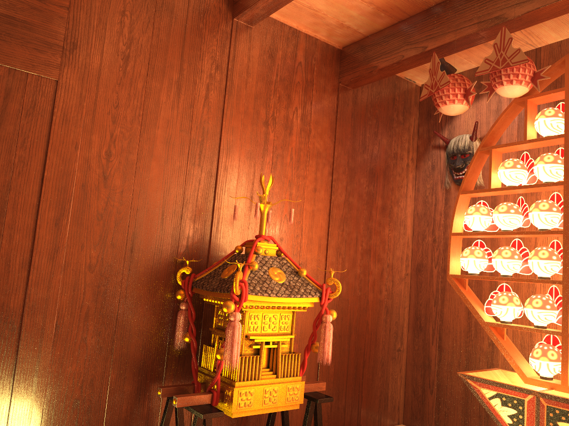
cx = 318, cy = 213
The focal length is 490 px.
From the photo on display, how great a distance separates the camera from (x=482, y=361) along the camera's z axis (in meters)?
3.06

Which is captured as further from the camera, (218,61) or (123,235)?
(218,61)

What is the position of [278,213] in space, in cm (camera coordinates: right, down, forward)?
(-24, 0, 287)

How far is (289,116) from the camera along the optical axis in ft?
9.70

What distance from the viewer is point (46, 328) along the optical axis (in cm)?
208

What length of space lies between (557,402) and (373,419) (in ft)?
5.13

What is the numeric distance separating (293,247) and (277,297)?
2.51ft

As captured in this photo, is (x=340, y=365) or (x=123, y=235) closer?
(x=123, y=235)

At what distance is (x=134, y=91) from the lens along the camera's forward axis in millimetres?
2372

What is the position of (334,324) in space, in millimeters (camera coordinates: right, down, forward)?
(100, 705, 3091)

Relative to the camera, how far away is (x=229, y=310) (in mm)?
2005

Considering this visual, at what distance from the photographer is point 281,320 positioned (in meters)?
2.31

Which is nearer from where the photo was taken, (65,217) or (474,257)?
(65,217)

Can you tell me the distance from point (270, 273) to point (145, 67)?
46.9 inches

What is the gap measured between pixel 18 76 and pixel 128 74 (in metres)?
0.46

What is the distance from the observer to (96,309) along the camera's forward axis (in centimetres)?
222

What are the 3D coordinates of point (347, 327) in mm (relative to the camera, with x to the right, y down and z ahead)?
(181, 740, 3168)

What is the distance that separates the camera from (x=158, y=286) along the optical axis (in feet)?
7.87

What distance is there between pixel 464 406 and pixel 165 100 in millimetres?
2548

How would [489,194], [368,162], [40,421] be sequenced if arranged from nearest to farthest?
[40,421]
[489,194]
[368,162]

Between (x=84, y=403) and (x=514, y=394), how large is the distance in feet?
6.14

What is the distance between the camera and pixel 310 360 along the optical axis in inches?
117

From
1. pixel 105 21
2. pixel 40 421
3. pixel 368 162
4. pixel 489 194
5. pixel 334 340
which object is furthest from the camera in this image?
pixel 368 162
